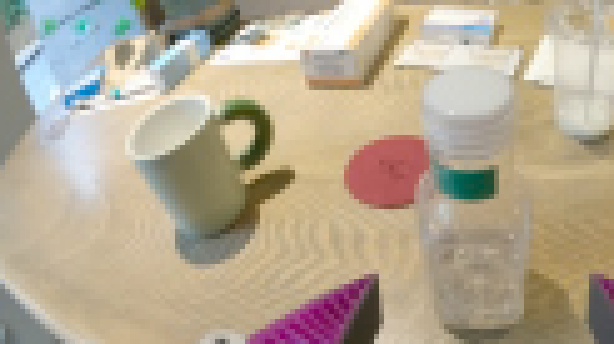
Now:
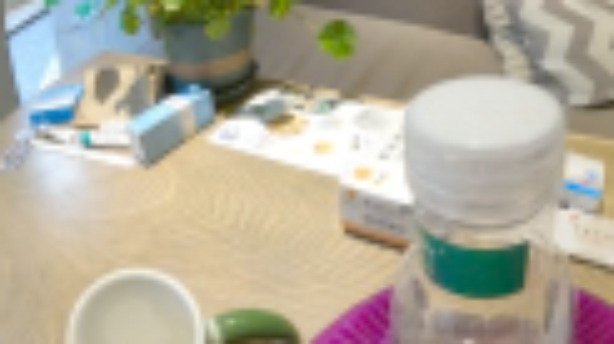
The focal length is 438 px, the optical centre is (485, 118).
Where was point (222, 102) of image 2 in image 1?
[216, 39]
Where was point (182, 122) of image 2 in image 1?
[189, 55]
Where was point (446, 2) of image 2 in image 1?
out of view
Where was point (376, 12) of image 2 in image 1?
out of view
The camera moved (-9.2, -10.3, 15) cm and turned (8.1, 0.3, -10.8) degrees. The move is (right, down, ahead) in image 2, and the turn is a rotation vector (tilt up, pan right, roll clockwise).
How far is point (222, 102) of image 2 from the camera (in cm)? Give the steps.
Match in image 1: (216, 39)
Lens distortion: too large to triangulate
Depth by eye: about 48.5 cm
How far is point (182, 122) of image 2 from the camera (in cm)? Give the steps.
Match in image 1: (189, 55)
Lens distortion: too large to triangulate
Depth by eye: about 40.3 cm
